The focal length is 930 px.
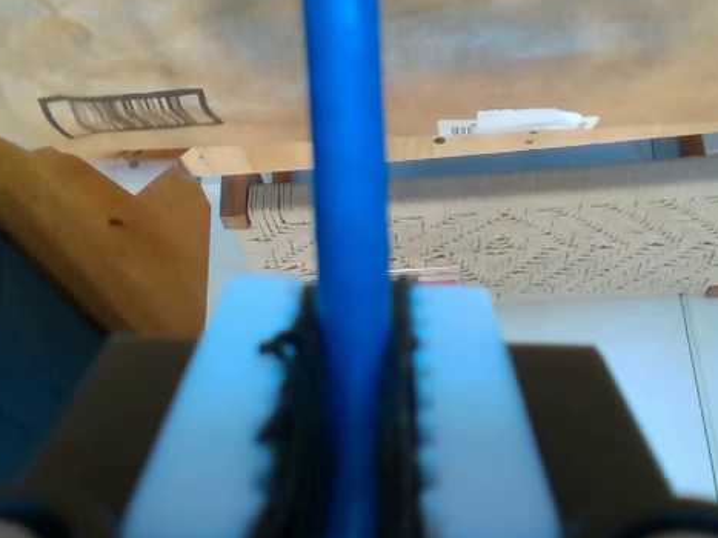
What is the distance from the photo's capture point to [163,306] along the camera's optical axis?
270.0cm

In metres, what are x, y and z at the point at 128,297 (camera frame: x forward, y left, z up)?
(2.646, 0.646, -0.080)

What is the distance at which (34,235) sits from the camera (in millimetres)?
2340

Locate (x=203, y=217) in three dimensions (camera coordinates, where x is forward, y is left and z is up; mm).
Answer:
(2279, 375, 124)

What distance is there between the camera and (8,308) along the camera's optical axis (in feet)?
7.337

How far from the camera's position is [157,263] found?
8.135 feet

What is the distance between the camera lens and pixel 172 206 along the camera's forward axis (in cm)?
223.7

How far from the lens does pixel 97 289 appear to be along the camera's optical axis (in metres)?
2.593

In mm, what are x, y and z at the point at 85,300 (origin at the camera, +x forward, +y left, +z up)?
(2643, 764, -89)

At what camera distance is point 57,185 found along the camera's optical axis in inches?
84.92

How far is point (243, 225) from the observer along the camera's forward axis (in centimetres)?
143.5

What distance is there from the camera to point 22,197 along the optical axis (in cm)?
219.7
